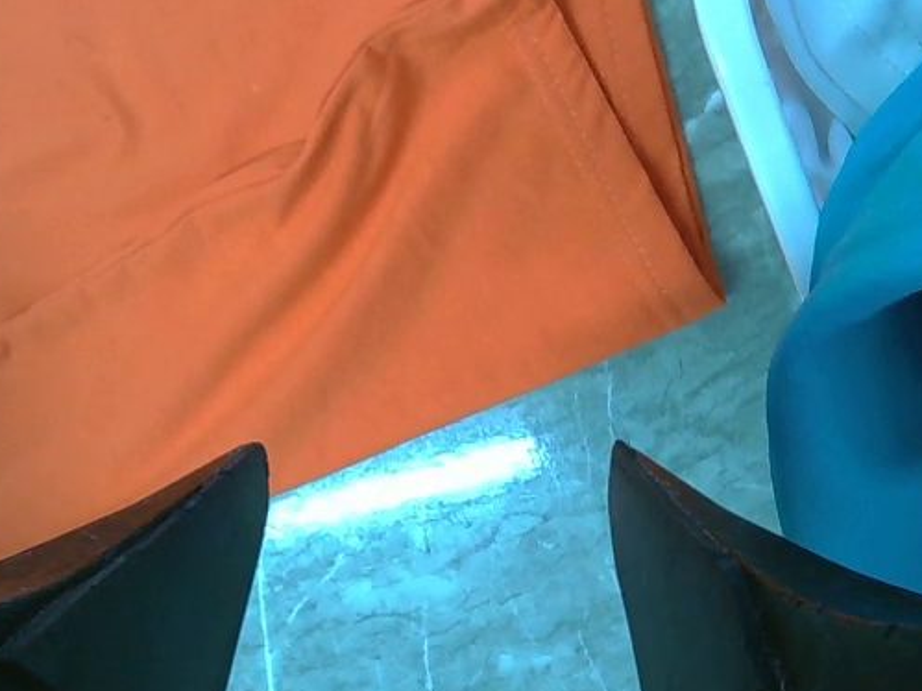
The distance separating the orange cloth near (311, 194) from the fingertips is 16 cm.
